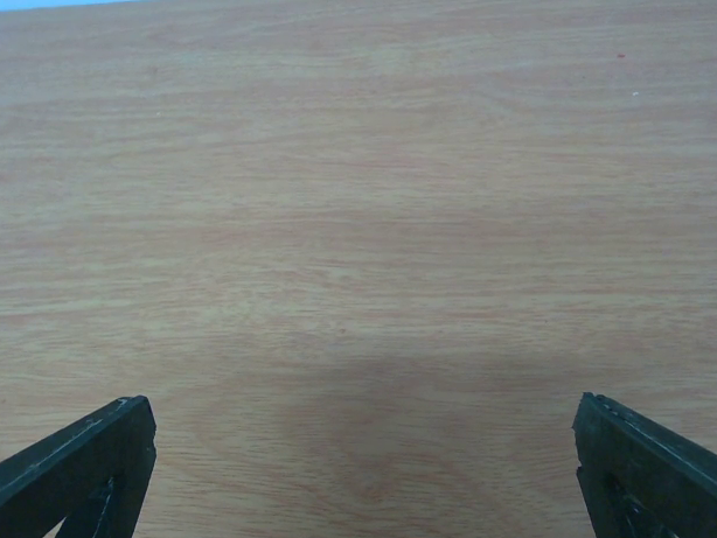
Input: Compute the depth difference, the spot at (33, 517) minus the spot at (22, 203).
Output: -176 millimetres
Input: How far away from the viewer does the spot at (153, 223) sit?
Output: 222 millimetres
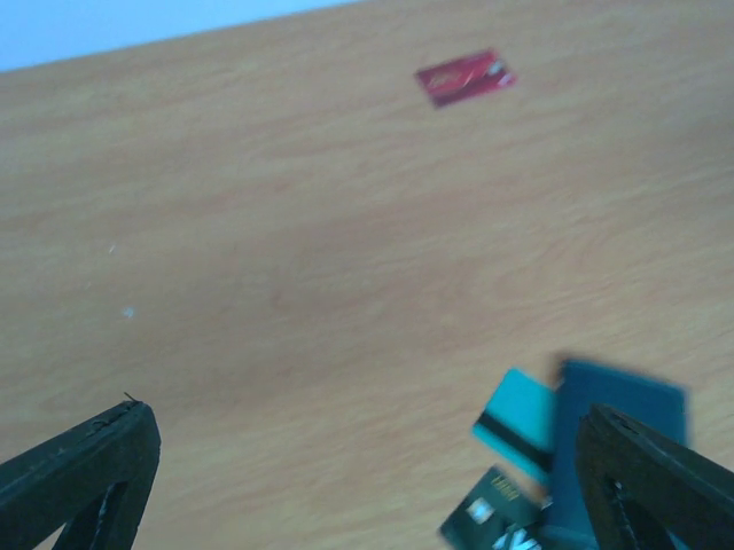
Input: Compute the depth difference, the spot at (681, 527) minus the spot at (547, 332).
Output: -246 millimetres
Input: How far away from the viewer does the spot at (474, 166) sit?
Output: 375 millimetres
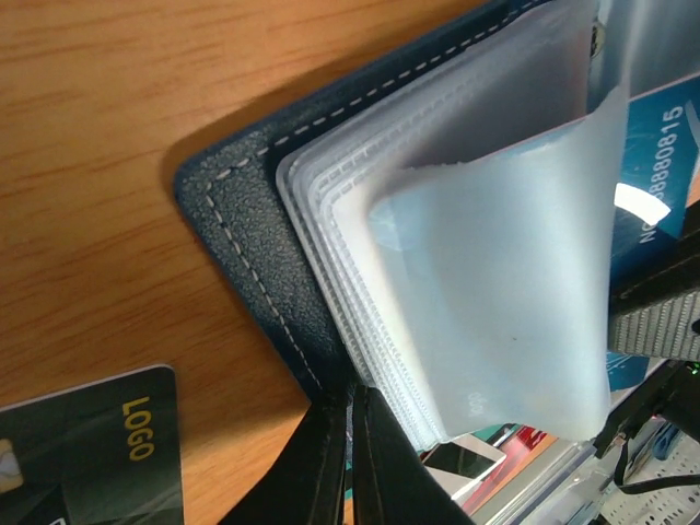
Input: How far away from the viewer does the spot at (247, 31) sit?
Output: 50 millimetres
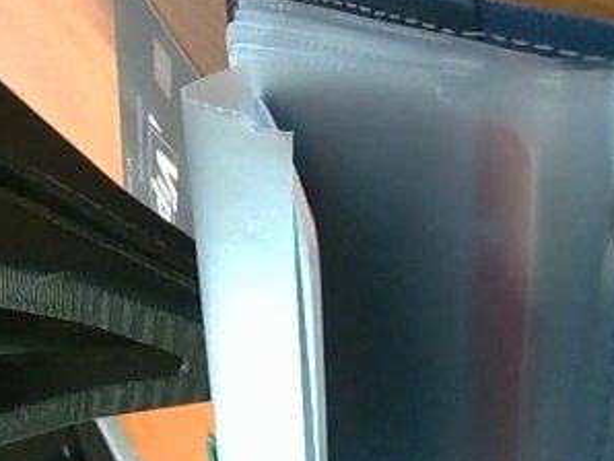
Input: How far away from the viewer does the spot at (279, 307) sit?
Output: 101 millimetres
